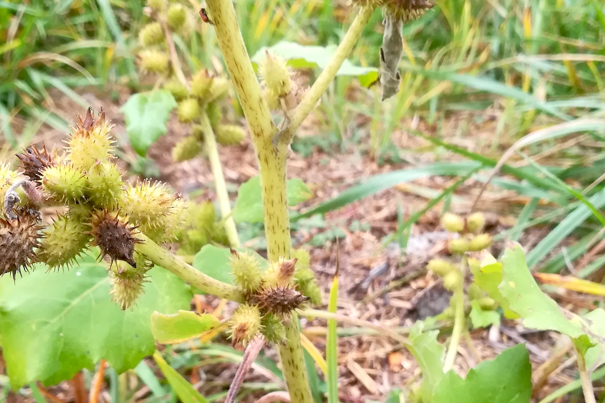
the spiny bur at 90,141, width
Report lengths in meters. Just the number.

0.015

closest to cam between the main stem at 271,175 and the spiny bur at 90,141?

spiny bur

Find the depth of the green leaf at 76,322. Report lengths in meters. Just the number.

0.363

